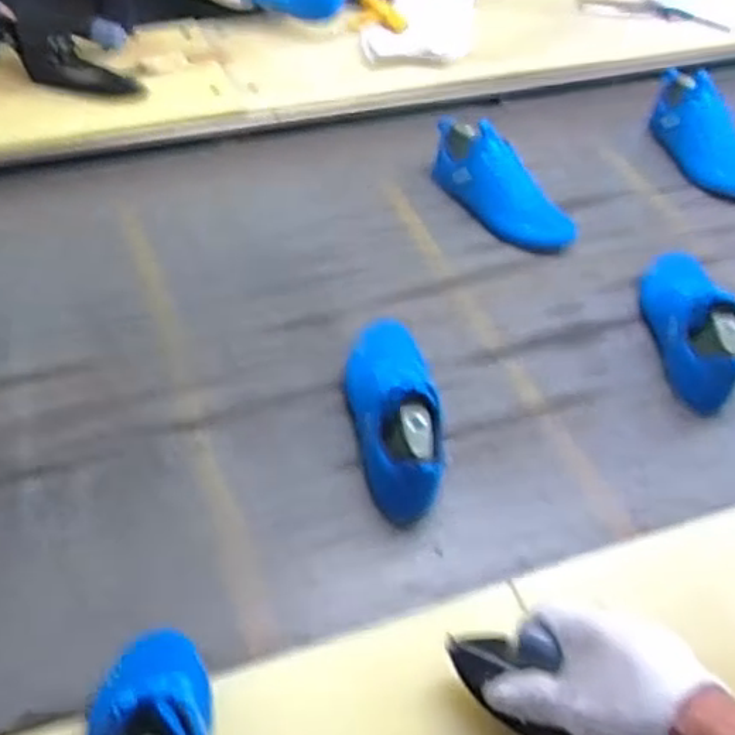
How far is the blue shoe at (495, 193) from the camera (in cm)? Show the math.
Opposite edges: (438, 121), (562, 250)
Actual size parallel to the image plane ≈ 24.0 cm
Size in pixels = sqrt((562 - 438)^2 + (250 - 121)^2) = 179 px
Focal length ≈ 830 px
Distance from the camera = focal length * actual size / size in pixels = 830 * 24.0 / 179 = 111.3 cm
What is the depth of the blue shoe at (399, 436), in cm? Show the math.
Opposite edges: (372, 322), (420, 520)
Actual size parallel to the image plane ≈ 19.7 cm
Size in pixels = sqrt((420 - 372)^2 + (520 - 322)^2) = 204 px
Distance from the camera = focal length * actual size / size in pixels = 830 * 19.7 / 204 = 80.2 cm
